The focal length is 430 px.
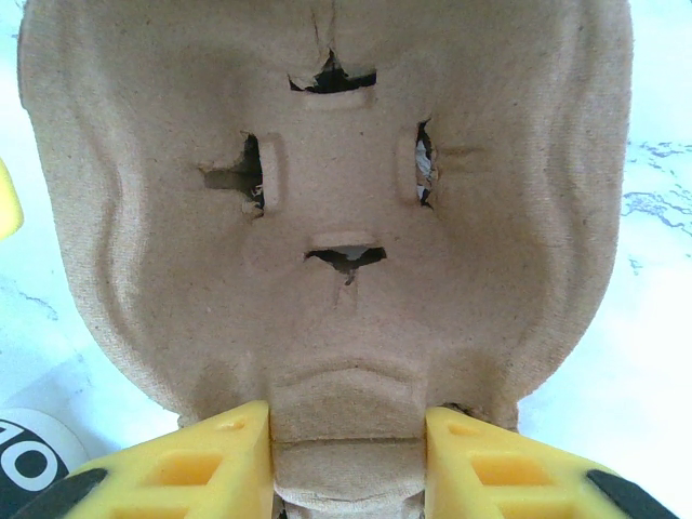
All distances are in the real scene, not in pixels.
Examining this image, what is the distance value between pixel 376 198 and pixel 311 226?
2.0cm

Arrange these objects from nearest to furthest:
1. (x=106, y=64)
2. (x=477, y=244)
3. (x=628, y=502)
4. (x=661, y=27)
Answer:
1. (x=628, y=502)
2. (x=106, y=64)
3. (x=477, y=244)
4. (x=661, y=27)

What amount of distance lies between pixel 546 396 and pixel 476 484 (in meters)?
0.105

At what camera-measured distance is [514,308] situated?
0.087m

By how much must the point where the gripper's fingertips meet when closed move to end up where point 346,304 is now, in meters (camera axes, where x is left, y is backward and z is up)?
(0.000, -0.006, 0.026)

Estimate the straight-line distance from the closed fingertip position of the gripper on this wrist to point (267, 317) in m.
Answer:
0.031

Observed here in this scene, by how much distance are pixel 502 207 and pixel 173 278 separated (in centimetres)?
7.1

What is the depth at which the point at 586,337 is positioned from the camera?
145mm

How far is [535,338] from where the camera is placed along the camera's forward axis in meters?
0.082

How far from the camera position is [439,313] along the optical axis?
0.319 ft

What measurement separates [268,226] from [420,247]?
0.041 meters

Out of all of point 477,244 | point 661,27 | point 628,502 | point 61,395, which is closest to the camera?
point 628,502

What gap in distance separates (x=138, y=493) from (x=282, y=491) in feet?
0.110

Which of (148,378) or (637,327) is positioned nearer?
(148,378)

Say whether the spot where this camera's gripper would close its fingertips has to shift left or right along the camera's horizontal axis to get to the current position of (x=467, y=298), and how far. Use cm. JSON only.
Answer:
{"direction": "right", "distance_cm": 2.7}

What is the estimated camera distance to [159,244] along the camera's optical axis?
8.7 cm

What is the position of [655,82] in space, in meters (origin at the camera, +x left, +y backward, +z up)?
(-0.096, -0.131, 0.056)

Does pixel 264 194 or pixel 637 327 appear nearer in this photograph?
pixel 264 194

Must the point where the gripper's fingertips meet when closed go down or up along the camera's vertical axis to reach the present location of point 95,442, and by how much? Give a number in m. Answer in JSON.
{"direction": "down", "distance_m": 0.039}

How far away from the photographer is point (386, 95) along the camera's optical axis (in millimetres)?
113

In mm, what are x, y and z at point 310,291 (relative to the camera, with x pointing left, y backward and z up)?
(9, -105, -7)

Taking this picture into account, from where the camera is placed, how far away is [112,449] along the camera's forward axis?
17.6 centimetres

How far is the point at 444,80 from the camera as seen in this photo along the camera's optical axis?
4.01 inches

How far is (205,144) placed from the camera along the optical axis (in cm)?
9.9

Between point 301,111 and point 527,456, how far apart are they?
0.094 metres

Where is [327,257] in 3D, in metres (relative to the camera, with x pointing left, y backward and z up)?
(0.005, -0.119, 0.001)

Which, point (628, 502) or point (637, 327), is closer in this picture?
point (628, 502)
